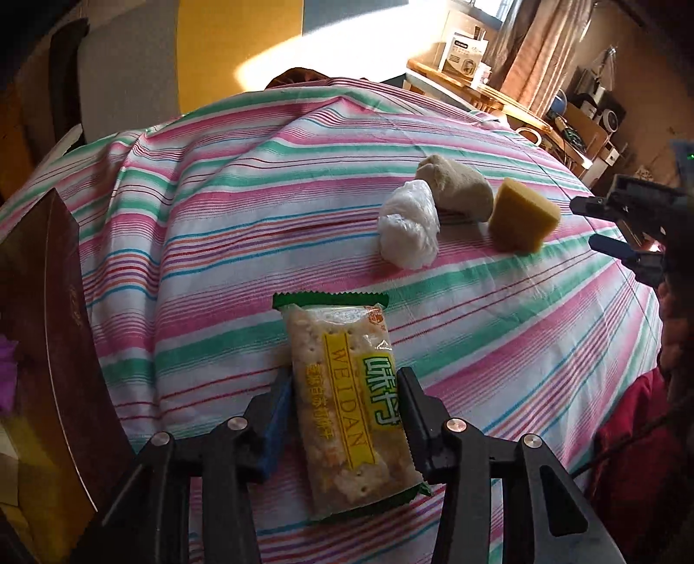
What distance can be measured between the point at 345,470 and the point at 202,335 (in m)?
0.098

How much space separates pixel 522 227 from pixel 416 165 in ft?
0.429

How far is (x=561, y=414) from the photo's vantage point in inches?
5.12

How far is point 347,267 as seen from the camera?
0.545 ft

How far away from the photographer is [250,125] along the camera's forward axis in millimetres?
249

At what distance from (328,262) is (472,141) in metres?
0.368

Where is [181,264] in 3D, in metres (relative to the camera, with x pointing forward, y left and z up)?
(0.142, 0.102, 0.024)

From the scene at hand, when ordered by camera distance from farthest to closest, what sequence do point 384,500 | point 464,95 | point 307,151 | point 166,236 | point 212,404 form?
point 464,95 > point 307,151 > point 166,236 > point 212,404 > point 384,500

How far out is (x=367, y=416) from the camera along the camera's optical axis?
3.68 inches

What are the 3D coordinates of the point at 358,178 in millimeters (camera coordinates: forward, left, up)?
(220, -12, 112)

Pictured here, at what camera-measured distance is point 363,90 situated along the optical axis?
0.925ft

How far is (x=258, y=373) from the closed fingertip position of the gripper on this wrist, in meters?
0.043

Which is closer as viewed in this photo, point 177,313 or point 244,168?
point 177,313

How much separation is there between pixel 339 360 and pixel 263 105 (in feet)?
1.043

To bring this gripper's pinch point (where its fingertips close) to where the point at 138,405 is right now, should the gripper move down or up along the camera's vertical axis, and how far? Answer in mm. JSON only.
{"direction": "down", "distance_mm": 19}

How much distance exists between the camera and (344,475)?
0.080m

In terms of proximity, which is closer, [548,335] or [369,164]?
[548,335]

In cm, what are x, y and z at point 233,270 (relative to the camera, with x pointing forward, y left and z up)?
(14.9, 6.7, 2.0)

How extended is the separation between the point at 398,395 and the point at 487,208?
7.38 inches

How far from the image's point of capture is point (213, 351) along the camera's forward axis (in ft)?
0.405

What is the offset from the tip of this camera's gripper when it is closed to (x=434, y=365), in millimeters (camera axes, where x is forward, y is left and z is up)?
(11, -50, 0)

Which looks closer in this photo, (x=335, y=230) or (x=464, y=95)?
(x=335, y=230)

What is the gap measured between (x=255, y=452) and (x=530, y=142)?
829mm

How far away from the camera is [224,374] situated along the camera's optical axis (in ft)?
0.388

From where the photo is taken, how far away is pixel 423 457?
0.069 meters

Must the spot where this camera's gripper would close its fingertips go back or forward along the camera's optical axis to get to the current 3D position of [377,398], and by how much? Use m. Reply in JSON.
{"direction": "back", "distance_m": 0.032}

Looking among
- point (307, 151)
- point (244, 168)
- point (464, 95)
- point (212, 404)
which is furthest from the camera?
point (464, 95)
